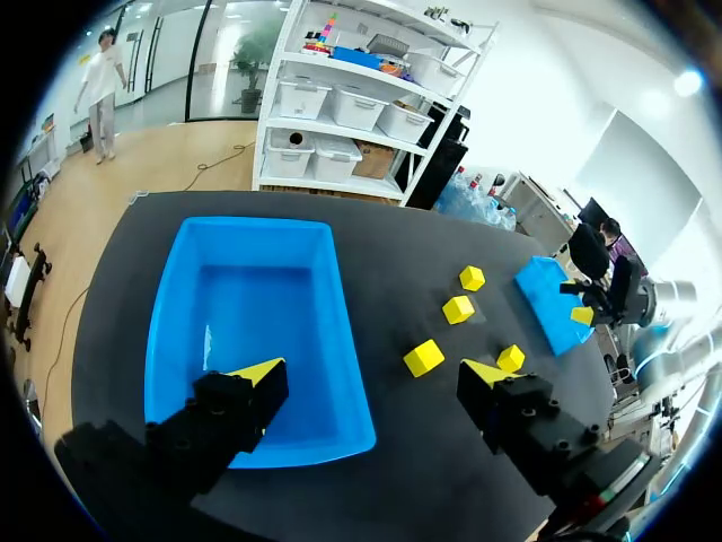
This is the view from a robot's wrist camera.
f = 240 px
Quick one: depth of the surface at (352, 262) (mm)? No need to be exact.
The camera is 334 millimetres from the surface at (352, 262).
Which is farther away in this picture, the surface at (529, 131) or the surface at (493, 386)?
The surface at (529, 131) is further.
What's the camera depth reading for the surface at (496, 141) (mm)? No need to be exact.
Looks like 1982 millimetres.
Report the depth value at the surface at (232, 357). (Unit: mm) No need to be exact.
198 millimetres.
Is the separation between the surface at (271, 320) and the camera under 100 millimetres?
no
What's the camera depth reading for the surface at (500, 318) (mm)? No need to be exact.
Roughly 383 millimetres.
